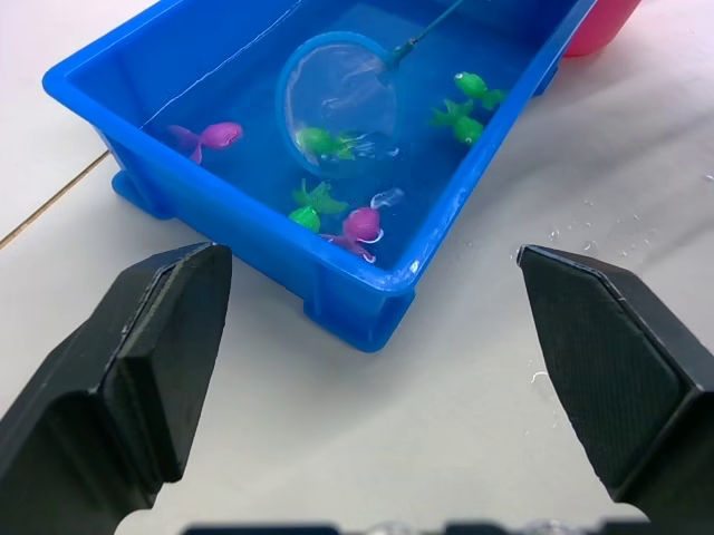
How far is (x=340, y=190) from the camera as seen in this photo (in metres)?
0.242

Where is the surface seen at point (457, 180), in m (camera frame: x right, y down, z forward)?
(0.041, -0.036, 0.180)

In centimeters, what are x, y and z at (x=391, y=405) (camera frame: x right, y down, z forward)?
(1.6, 6.3, 20.1)

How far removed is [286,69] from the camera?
0.217 metres

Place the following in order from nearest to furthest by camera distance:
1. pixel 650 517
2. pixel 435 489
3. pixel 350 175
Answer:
pixel 650 517 < pixel 435 489 < pixel 350 175

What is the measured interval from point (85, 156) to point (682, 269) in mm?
354

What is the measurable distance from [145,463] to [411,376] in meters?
0.157

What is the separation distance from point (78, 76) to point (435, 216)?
6.84 inches

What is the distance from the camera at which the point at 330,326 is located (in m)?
0.215

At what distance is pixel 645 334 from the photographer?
6.2 centimetres

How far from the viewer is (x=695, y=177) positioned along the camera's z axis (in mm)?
282

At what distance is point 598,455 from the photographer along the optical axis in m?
0.073

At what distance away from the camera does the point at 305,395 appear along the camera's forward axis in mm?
201

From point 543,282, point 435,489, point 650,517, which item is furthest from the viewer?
point 435,489

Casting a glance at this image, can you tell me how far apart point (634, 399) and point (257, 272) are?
18.7 centimetres

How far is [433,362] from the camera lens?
8.33 inches

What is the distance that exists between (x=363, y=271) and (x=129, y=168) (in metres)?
0.131

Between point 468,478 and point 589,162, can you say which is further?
point 589,162

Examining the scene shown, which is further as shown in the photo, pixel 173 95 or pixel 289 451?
pixel 173 95

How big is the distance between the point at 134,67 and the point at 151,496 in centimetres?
22.1

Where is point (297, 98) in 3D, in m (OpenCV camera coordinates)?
(-0.031, -0.087, 0.228)

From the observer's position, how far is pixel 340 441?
0.193 m
